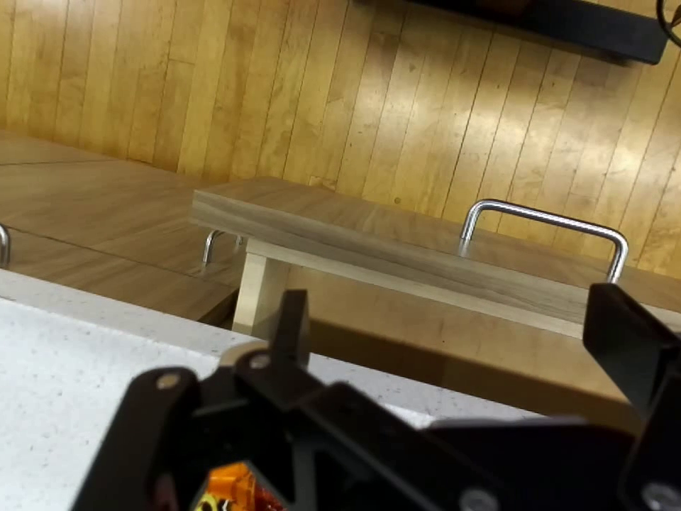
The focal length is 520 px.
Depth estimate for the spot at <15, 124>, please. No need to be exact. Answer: approximately 114 cm
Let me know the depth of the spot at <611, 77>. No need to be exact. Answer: approximately 97 cm
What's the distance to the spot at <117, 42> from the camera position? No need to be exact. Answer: approximately 109 cm
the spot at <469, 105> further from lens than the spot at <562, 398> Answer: yes
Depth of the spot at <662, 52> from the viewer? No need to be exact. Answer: approximately 89 cm
